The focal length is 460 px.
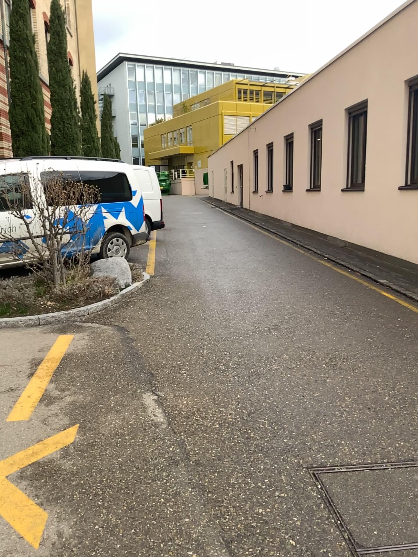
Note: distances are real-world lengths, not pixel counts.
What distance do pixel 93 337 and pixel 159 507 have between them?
2.52 metres

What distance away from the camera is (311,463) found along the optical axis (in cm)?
257

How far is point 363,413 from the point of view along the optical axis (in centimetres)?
311

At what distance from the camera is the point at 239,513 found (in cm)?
218

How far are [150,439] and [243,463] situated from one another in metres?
0.59

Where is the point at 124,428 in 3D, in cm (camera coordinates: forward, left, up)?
(288, 52, -97)

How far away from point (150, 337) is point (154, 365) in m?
0.68

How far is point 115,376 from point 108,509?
4.91ft

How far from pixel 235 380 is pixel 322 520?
1.50 metres

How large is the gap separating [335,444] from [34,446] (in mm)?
1692

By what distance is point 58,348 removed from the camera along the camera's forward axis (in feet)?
13.8

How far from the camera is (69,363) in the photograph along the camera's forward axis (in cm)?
389

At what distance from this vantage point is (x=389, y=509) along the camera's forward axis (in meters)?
2.23

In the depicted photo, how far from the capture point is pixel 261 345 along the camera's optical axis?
4301 mm

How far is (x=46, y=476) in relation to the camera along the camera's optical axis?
2.42 m

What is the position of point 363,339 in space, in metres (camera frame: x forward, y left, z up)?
(4.51, -1.52, -0.65)

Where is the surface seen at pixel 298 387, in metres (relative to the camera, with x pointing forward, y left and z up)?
(3.48, -0.68, -0.86)

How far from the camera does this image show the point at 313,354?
13.5 ft
